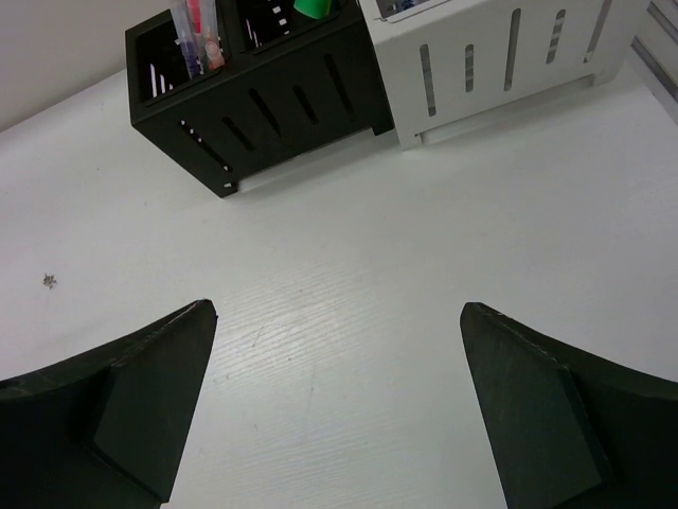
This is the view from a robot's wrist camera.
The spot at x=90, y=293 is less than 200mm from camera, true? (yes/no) no
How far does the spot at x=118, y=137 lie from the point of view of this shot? about 502mm
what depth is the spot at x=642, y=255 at about 302mm
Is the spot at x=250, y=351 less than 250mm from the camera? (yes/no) no
